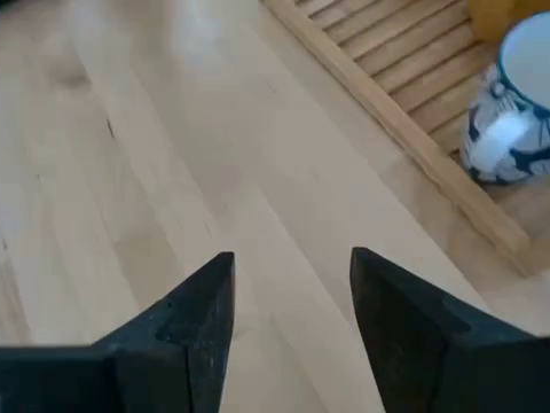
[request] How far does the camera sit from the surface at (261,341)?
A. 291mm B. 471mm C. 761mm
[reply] A
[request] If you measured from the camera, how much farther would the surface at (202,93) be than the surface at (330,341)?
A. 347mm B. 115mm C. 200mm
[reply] B
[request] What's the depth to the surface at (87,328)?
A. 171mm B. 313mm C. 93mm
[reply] B
